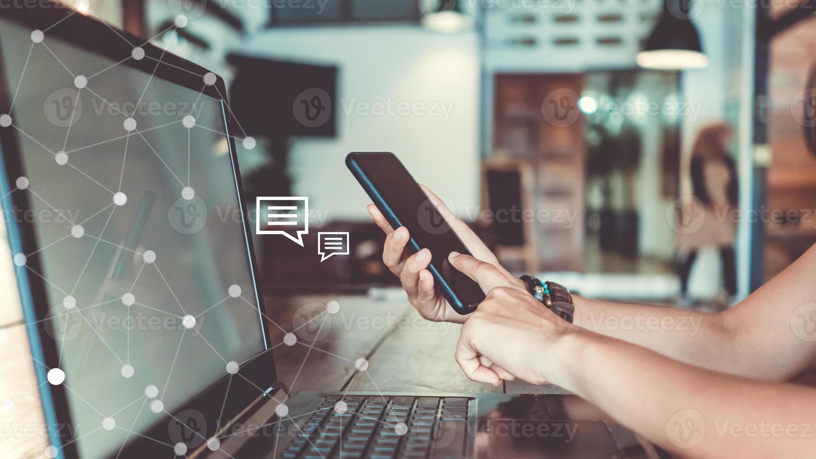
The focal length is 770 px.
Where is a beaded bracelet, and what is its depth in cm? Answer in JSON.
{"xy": [552, 297], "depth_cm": 64.7}
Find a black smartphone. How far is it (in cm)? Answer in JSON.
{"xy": [418, 223], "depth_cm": 60.6}
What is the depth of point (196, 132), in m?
0.513
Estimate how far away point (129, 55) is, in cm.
44.8
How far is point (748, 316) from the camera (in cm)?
64.4
